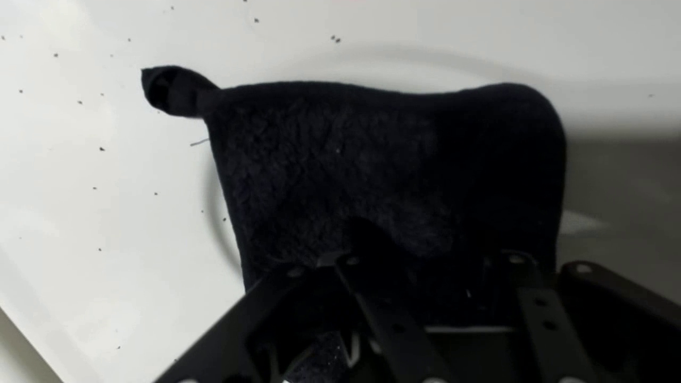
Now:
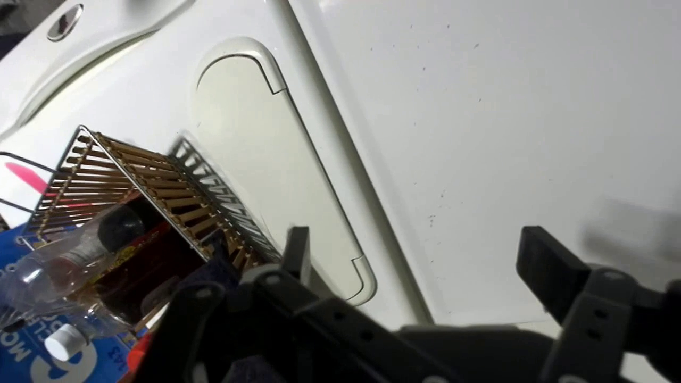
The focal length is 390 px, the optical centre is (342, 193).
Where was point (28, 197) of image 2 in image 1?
out of view
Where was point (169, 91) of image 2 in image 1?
out of view
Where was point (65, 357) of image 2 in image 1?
out of view
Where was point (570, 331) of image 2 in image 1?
on the gripper
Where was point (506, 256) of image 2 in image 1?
out of view
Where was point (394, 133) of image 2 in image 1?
[58, 261]
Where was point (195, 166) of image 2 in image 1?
out of view
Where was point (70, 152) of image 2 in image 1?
out of view
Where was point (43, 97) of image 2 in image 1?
out of view
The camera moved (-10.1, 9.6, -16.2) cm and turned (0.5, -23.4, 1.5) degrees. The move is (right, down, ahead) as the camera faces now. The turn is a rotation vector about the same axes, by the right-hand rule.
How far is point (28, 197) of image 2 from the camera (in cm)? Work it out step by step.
Same point in image 1: out of view, so can't triangulate
Estimated depth ~ 67.2 cm
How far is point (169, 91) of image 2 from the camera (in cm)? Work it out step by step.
Same point in image 1: out of view, so can't triangulate
Estimated depth ~ 46.1 cm
